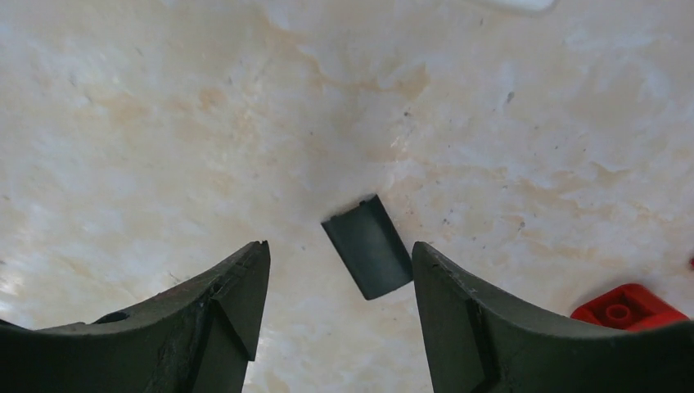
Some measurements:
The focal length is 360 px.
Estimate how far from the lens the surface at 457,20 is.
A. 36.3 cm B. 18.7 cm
B

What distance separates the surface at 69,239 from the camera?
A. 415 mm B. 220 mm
B

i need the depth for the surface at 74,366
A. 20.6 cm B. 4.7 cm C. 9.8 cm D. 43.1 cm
B

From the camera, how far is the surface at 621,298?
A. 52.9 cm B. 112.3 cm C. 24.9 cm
C

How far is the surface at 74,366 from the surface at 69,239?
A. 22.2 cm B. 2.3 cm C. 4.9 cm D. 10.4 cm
A

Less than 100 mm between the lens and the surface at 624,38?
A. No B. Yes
A

